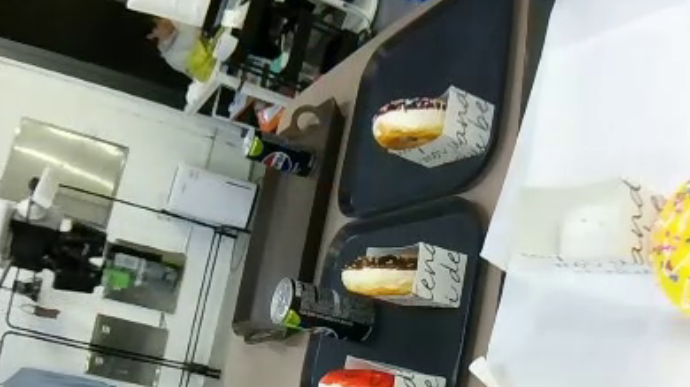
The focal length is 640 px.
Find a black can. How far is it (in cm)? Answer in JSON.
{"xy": [301, 304], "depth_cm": 68.6}
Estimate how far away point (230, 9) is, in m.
3.454
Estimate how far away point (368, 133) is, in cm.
87.0
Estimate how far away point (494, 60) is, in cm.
62.8
